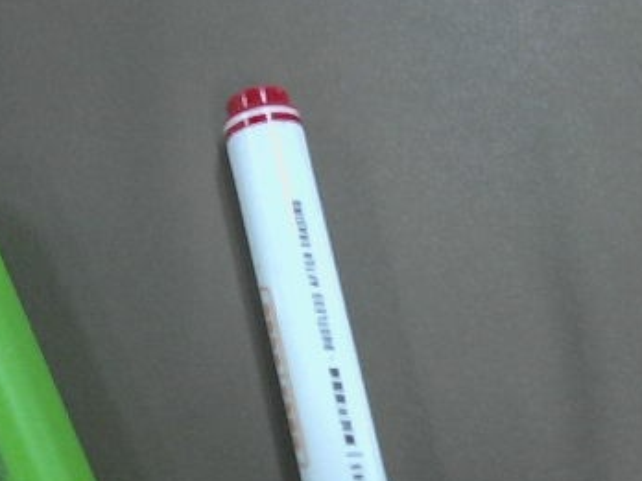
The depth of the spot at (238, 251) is 172 mm.
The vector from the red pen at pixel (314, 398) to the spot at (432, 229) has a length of 45 mm.
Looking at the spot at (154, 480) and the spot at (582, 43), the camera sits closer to the spot at (154, 480).
